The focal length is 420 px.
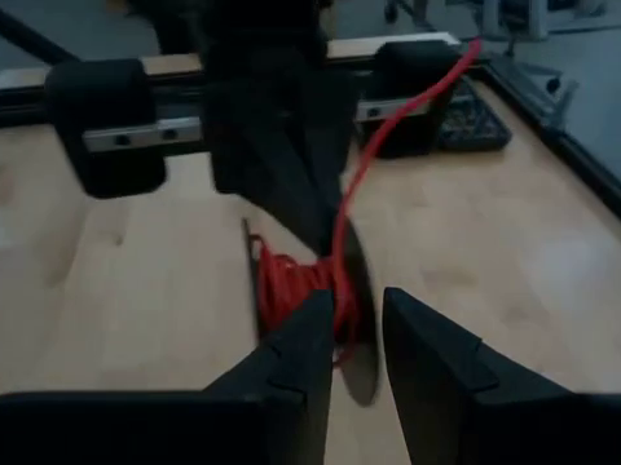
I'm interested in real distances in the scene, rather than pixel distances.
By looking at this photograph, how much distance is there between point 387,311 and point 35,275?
376 mm

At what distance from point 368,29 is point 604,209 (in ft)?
8.107

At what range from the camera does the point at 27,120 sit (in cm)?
54.0

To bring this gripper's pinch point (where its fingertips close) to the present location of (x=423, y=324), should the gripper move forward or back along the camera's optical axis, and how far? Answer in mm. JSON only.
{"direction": "back", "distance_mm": 27}

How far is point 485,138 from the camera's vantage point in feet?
1.558

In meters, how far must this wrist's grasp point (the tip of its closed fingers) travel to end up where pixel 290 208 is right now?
0.066

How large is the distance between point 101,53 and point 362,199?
243.0cm

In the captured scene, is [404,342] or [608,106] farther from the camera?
[608,106]

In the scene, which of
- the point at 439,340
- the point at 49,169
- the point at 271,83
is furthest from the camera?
the point at 49,169

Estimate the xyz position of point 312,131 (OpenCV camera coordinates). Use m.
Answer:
(0.001, -0.042, 0.176)

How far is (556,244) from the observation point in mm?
381

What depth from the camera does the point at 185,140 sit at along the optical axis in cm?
19.3

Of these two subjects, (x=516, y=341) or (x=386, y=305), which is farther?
(x=516, y=341)

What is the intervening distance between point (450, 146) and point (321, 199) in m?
0.362

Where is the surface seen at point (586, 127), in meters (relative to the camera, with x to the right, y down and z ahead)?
(1.294, -0.494, 1.936)

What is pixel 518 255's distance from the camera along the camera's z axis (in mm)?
373

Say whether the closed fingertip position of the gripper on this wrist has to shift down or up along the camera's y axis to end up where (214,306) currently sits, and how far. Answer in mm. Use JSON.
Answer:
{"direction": "down", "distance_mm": 41}

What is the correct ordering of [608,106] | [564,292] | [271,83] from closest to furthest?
[271,83] < [564,292] < [608,106]

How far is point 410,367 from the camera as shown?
79 millimetres

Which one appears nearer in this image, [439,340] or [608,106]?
[439,340]

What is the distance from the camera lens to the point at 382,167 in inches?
18.33

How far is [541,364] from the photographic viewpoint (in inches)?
11.78

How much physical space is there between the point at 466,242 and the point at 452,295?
65 millimetres

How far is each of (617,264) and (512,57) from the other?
2.025 m

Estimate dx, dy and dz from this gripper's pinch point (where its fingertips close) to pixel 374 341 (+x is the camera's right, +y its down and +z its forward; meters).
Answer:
(0.008, 0.015, 0.023)

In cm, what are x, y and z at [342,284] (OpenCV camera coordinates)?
(1.0, 1.7, 13.4)

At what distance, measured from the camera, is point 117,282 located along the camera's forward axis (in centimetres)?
36.0
